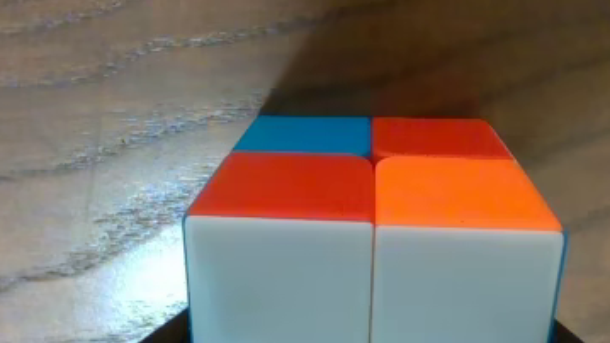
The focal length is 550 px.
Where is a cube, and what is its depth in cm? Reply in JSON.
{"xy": [281, 211], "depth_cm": 7.4}
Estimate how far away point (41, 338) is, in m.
0.136
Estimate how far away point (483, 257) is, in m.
0.073
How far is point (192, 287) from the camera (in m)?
0.075
